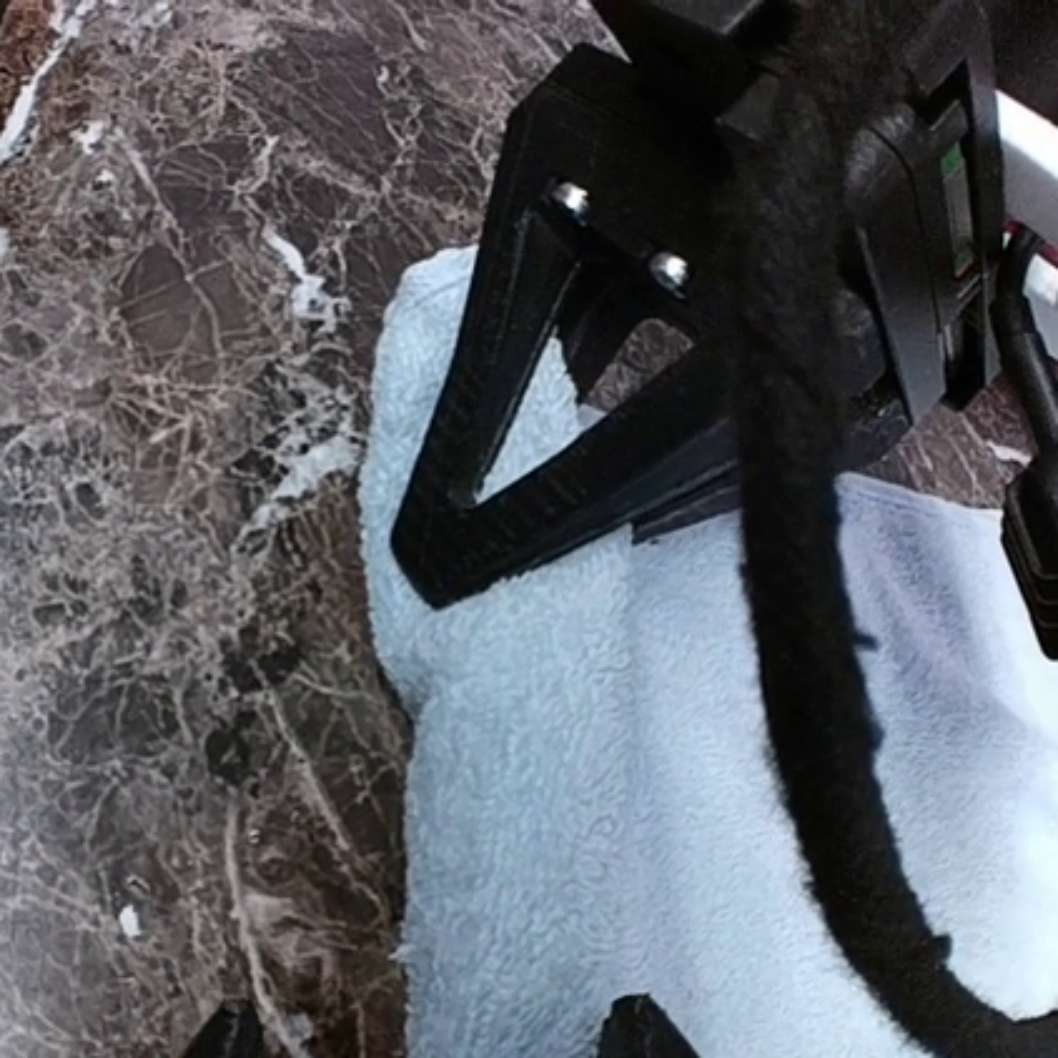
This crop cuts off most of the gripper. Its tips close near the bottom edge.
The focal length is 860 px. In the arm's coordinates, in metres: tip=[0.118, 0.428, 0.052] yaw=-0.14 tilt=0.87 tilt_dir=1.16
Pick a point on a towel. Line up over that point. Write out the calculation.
Towel: at (602, 853)
Spot straight below the gripper: (390, 1021)
Offset right in the image ≈ 0.026 m
Offset up in the image ≈ 0.024 m
Image right, in the arm's axes = (cos(yaw), sin(yaw)) = (cos(-0.14), sin(-0.14)) = (0.990, -0.140)
Image up, in the arm's axes = (-sin(yaw), cos(yaw)) = (0.140, 0.990)
Move = offset right × image right + offset up × image up = 0.026 × (0.990, -0.140) + 0.024 × (0.140, 0.990) = (0.029, 0.020) m
Target = tip + move = (0.118, 0.428) + (0.029, 0.020) = (0.147, 0.448) m
Distance to move = √(0.029² + 0.020²) = 0.035 m
Lined up before moving (within 0.02 m)? 0.035 ≥ 0.02, so no
